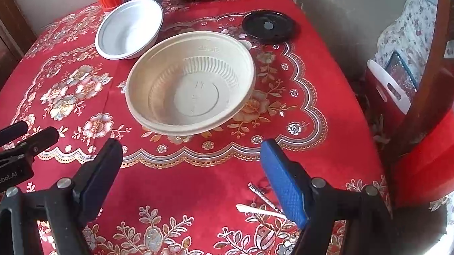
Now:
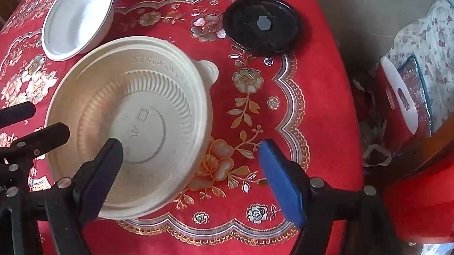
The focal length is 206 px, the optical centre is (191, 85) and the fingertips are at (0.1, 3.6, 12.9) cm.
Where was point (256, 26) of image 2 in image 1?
[264, 27]
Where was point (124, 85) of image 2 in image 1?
[180, 69]
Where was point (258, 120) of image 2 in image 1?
[277, 76]
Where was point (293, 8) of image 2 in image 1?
[286, 15]
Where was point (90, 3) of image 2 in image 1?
[138, 21]
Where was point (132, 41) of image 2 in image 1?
[187, 35]
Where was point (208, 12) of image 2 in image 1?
[229, 25]
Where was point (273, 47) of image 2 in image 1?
[277, 35]
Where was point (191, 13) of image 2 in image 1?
[217, 27]
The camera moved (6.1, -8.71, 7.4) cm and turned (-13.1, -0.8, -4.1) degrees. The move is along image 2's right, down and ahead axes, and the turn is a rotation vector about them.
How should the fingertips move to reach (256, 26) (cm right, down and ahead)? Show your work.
Same point in image 1: (264, 27)
Lens distortion: small
Corrected for the turn = (264, 27) rotated by (13.1, 0.8, 4.1) degrees = (281, -22)
Disparity in y = -22 - 26 = -48 px
Pixels from centre = -22 - 85 = -107 px
Depth = (focal length · move down - pixels from centre · move ahead) / disparity = (206 · (-8.71) - (-107) · 7.4) / (-48) = (-1794.26 - (-791.8)) / (-48) = -1002.46 / (-48) = 20.9 cm
Right of the camera ≈ 7.1 cm
Down from the camera ≈ -6.4 cm
Offset = (right, down, depth) - fingertips = (7.1, -6.4, 20.9) - (0.1, 3.6, 12.9) = (7.0, -10.0, 8.0) cm
Between the fingers? no
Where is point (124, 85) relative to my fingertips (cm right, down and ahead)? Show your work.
Same point in image 1: (180, 69)
Lens distortion: small
Corrected for the turn = (180, 69) rotated by (13.1, 0.8, 4.1) degrees = (185, 19)
Disparity in y = 19 - 85 = -66 px
Pixels from centre = 19 - 85 = -66 px
Depth = (focal length · move down - pixels from centre · move ahead) / disparity = (206 · (-8.71) - (-66) · 7.4) / (-66) = (-1794.26 - (-488.4)) / (-66) = -1305.86 / (-66) = 19.8 cm
Right of the camera ≈ -6.6 cm
Down from the camera ≈ 0.0 cm
Offset = (right, down, depth) - fingertips = (-6.6, 0.0, 19.8) - (0.1, 3.6, 12.9) = (-6.7, -3.6, 6.9) cm
Between the fingers? no
